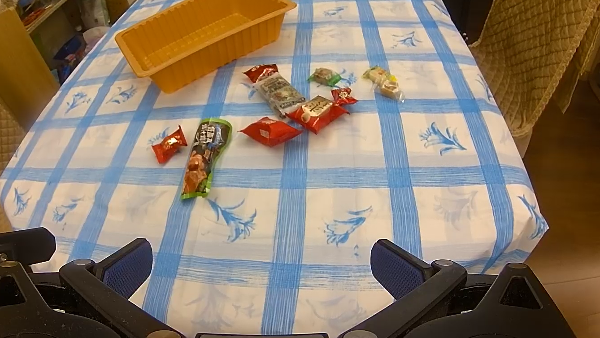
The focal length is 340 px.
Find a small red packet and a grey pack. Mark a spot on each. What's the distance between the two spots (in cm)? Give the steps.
Small red packet: pixel (168, 143), depth ≈ 41.1 cm
Grey pack: pixel (280, 90), depth ≈ 43.0 cm
Offset in the image plane ≈ 15.7 cm
Depth offset = 43.0 - 41.1 = 1.9 cm
Straight-line distance = sqrt(offset in the image plane^2 + depth offset^2) = sqrt(15.7^2 + 1.9^2) = 15.8 cm
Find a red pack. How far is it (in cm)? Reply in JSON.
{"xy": [270, 131], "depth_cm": 37.3}
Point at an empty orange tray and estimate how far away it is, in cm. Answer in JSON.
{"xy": [205, 26], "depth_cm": 62.7}
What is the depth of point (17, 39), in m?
0.86
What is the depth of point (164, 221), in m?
0.36
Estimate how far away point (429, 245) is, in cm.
28.8
